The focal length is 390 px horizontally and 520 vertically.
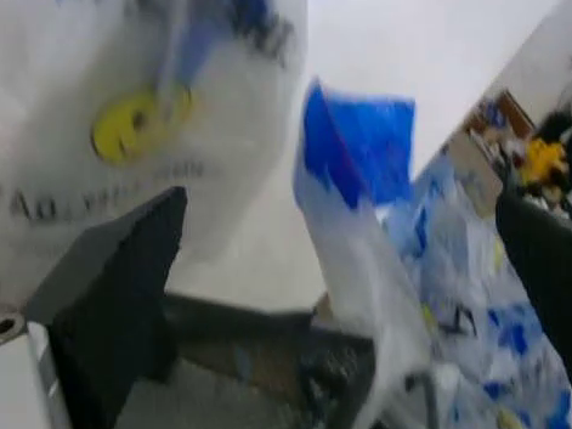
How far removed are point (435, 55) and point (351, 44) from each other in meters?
0.144

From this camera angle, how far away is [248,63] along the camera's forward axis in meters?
0.360

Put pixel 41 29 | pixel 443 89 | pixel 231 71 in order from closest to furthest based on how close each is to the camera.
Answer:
pixel 41 29 < pixel 231 71 < pixel 443 89

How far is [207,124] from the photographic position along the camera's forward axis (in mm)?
385

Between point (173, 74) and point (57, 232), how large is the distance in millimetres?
119

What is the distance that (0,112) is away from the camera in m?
0.246

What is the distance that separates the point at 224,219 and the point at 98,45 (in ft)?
0.859

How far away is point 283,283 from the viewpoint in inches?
28.00

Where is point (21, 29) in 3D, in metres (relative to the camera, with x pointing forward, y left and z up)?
(0.245, 0.161, 0.085)

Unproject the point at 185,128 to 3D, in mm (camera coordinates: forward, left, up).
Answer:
(368, 93, 60)

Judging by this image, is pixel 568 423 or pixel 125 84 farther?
pixel 568 423

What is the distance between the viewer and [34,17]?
24.4 centimetres

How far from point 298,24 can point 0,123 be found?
0.239m

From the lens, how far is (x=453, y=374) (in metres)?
0.825

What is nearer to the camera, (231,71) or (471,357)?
(231,71)

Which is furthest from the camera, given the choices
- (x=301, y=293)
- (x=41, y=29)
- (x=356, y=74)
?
(x=301, y=293)

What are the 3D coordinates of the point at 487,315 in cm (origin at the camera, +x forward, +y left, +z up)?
(90.4, -47.6, -17.8)

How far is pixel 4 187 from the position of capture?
0.839ft

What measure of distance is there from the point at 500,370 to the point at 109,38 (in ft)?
2.936

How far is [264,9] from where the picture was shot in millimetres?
333

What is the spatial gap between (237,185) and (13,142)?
24.1cm

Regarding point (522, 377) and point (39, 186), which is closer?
point (39, 186)

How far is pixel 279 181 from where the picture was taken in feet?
1.717
